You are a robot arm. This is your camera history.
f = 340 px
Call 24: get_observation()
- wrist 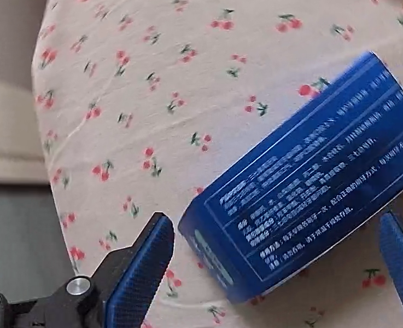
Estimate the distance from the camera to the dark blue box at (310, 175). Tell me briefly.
Looks like 13.6 cm.
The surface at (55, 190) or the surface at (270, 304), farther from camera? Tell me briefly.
The surface at (55, 190) lies farther out.
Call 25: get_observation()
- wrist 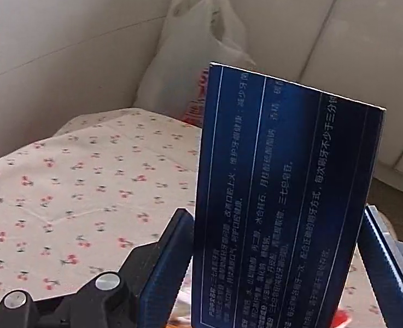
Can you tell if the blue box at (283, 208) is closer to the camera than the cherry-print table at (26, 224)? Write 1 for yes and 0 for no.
1
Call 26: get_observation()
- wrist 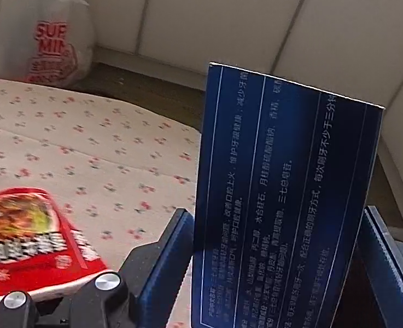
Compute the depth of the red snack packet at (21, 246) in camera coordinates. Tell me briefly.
Roughly 22.5 cm from the viewpoint.
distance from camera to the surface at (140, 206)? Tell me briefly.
Somewhere near 37.2 cm.
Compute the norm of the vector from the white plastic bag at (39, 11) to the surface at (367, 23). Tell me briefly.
Straight line: 85.5 cm.
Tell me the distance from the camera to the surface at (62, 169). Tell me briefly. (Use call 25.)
Roughly 42.6 cm.
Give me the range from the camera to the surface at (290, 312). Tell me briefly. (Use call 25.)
Looks like 11.1 cm.
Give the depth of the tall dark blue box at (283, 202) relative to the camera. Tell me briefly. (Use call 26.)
I'd estimate 10.2 cm.
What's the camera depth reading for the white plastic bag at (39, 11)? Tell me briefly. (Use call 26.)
Looks like 68.6 cm.
